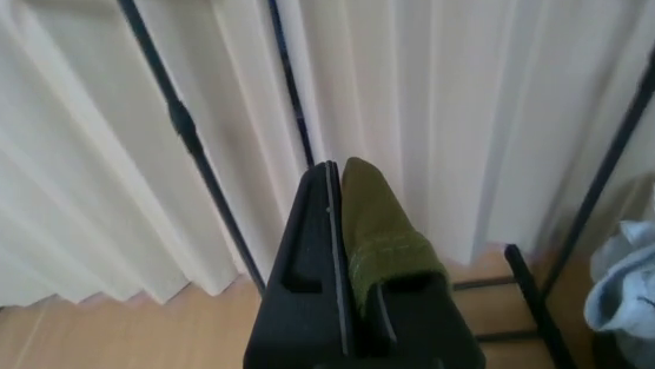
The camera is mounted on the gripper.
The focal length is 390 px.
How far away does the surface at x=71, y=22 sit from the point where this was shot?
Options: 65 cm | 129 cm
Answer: 65 cm
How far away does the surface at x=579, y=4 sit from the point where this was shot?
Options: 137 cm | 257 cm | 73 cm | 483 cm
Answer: 73 cm
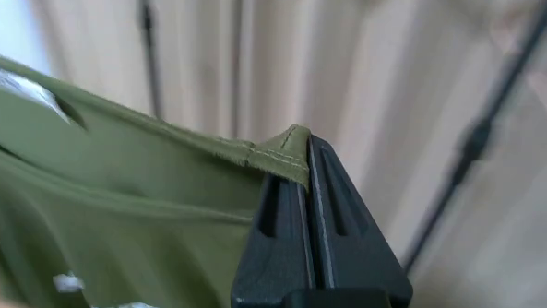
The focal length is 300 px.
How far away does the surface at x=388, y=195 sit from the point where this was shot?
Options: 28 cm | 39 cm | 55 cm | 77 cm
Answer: 77 cm
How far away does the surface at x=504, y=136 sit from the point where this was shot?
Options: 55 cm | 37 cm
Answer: 55 cm
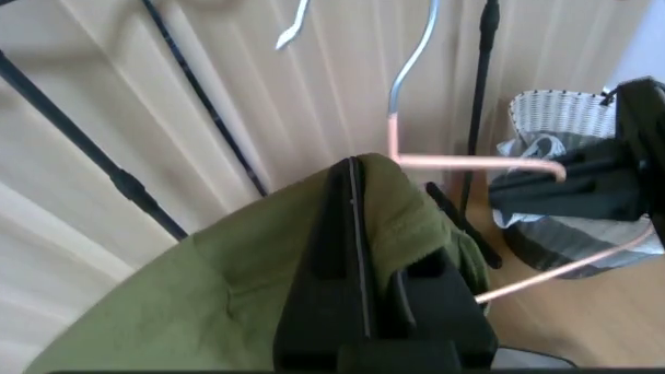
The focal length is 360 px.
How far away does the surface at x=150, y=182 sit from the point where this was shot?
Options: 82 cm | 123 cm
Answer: 82 cm
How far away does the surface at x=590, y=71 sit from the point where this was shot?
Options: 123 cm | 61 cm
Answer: 123 cm
